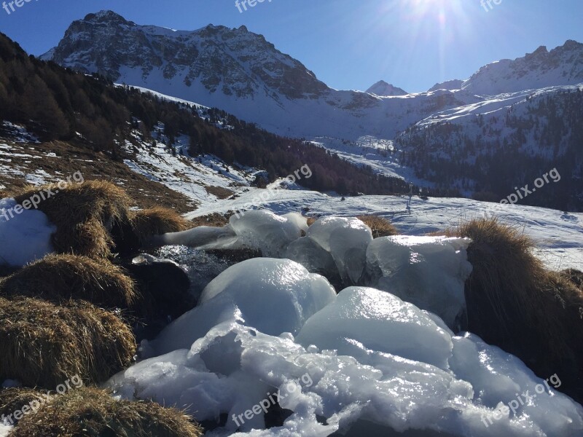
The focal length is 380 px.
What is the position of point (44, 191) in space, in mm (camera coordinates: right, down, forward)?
(-3810, -411, 5832)

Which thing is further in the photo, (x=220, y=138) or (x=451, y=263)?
(x=220, y=138)

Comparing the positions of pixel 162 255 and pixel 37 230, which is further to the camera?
pixel 162 255

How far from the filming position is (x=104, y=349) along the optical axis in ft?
12.9

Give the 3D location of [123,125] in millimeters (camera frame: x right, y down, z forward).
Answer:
(-16642, -9205, 37406)

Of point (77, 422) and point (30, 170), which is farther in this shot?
point (30, 170)

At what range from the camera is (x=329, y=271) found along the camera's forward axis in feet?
22.5

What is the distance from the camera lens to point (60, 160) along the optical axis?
18.5m

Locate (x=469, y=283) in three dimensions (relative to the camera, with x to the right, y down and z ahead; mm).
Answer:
(2911, 1065, 6168)

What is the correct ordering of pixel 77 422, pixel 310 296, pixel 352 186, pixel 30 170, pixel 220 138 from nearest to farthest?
pixel 77 422 → pixel 310 296 → pixel 30 170 → pixel 220 138 → pixel 352 186

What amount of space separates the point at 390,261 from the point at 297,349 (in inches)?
109

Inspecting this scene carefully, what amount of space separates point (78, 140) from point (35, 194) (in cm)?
2264

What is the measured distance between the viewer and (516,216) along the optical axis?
21.2 meters

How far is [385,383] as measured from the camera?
367cm

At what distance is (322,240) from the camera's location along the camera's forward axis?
7055mm

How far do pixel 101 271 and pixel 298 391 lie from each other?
9.66ft

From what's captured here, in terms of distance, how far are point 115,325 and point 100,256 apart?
1729mm

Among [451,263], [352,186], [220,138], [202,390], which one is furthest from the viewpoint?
[352,186]

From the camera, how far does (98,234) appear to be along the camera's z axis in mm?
5699

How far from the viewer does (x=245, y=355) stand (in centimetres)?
391

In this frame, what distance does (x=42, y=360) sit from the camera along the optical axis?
336 cm

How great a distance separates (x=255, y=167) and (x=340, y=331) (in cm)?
5189

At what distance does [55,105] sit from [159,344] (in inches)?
979
